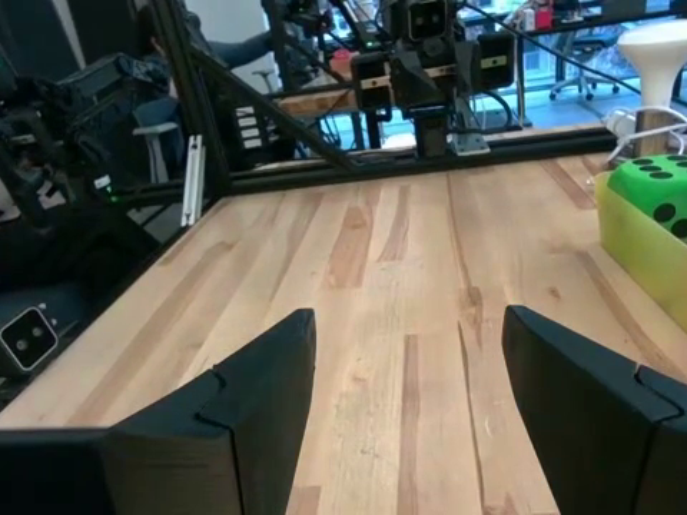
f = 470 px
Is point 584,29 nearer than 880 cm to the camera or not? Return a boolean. true
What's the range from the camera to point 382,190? approx. 69 cm
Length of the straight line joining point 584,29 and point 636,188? approx. 400 cm
